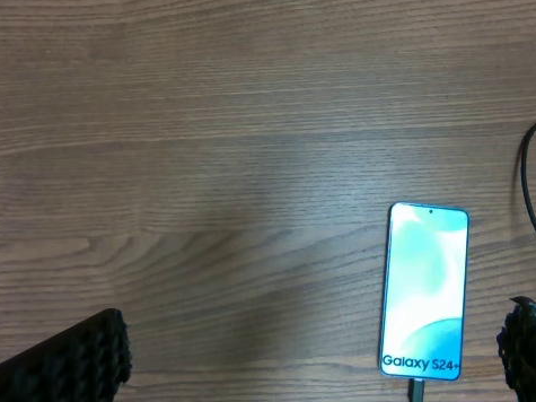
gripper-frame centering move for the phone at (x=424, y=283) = 11 cm right and 15 cm down
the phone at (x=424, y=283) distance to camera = 34 cm
